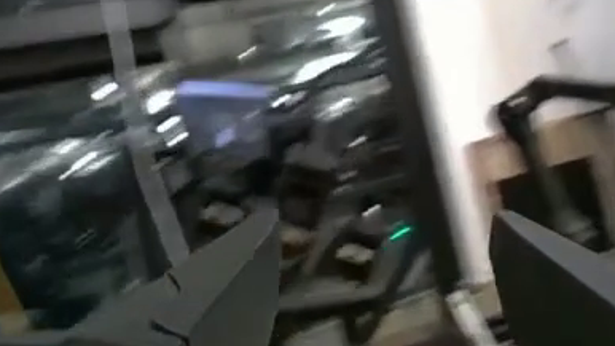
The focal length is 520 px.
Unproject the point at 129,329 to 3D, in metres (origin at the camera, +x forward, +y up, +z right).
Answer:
(0.061, -0.018, -0.020)

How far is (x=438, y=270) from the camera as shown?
3.083 feet

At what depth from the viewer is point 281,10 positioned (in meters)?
1.52

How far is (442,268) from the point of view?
0.94 meters

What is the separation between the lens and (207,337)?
6.6 centimetres

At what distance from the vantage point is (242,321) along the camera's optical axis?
0.262ft

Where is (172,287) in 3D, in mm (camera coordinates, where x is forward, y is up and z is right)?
(72, -15, -18)

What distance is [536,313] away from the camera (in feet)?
0.28

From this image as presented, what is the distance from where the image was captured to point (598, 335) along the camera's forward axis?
68mm

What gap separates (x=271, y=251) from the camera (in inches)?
3.69

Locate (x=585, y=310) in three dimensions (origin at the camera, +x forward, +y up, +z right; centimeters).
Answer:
(7.1, -1.9, 3.9)

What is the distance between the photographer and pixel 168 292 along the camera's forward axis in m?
0.07
